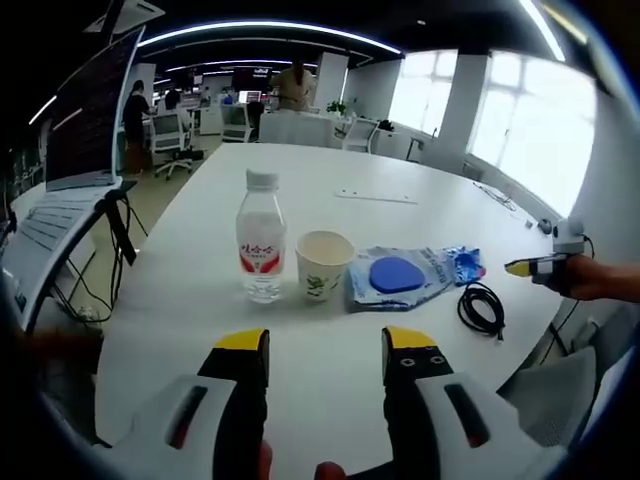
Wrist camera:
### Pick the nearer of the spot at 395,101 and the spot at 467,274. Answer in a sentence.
The spot at 467,274 is nearer the lens.

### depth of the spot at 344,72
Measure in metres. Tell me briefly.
Somewhere near 4.563 m.

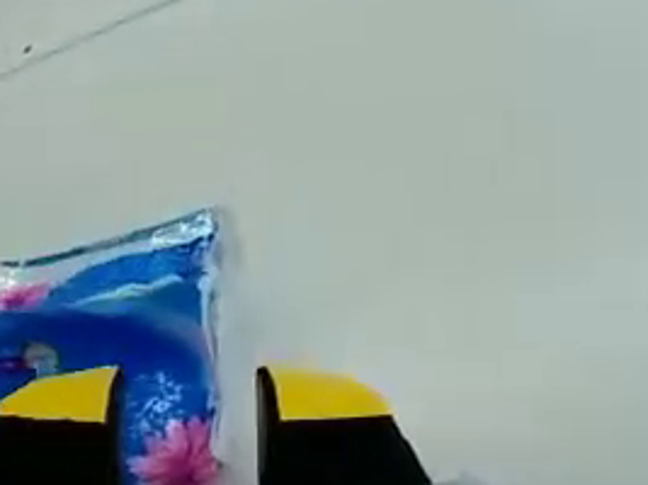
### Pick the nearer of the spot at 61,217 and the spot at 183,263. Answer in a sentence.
The spot at 183,263 is nearer the lens.

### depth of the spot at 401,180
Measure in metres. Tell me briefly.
Somewhere near 0.218 m.

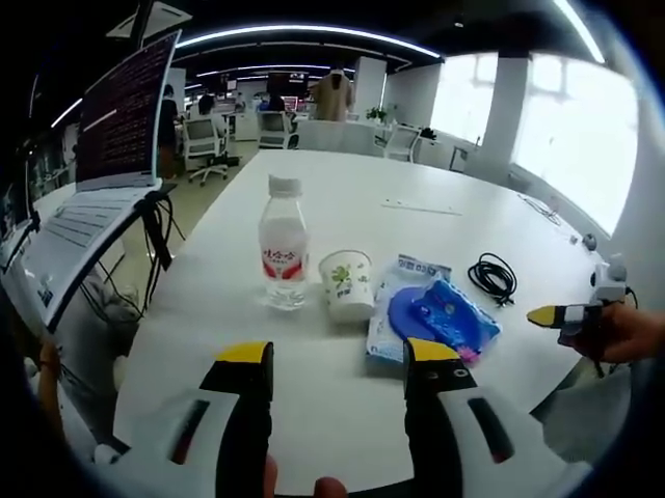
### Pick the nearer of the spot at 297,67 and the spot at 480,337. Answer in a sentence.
The spot at 480,337 is nearer the lens.

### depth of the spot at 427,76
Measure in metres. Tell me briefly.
Somewhere near 3.612 m.

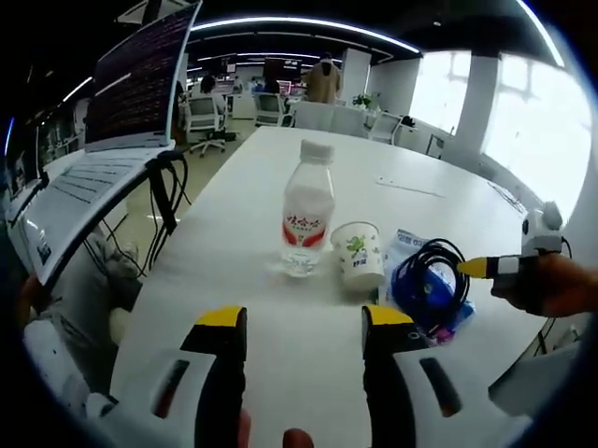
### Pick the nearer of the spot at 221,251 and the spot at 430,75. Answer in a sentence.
The spot at 221,251 is nearer the lens.

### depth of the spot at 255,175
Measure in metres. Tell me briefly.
Somewhere near 0.476 m.

